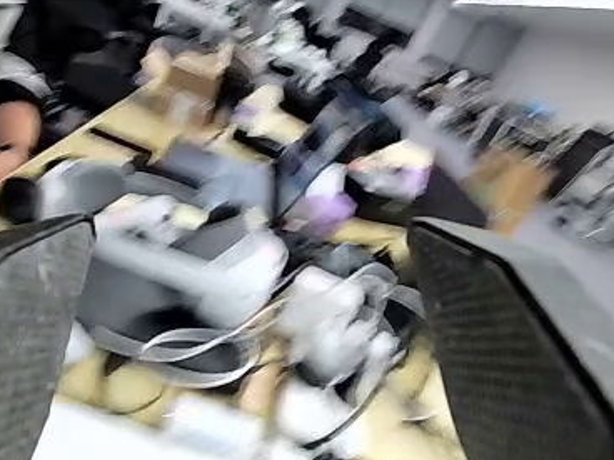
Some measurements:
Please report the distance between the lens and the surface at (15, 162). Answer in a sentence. The surface at (15, 162) lies at roughly 738 millimeters from the camera.
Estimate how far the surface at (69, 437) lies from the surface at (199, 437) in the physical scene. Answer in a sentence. Measured in 3D, the distance from the surface at (199, 437) to the surface at (69, 437) is 106 millimeters.
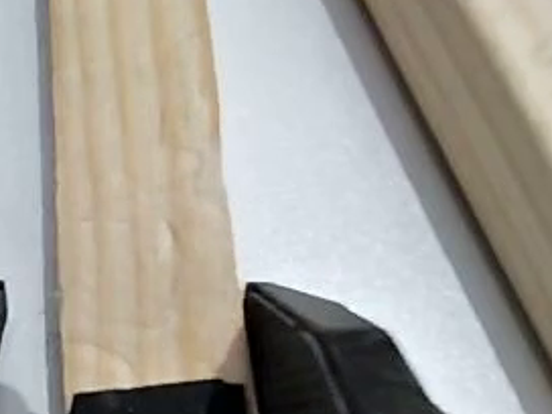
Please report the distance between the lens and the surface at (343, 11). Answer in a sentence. The surface at (343, 11) lies at roughly 141 millimeters from the camera.
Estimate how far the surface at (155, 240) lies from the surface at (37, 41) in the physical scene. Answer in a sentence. Measured in 3D, the distance from the surface at (37, 41) to the surface at (155, 240) is 58 millimeters.
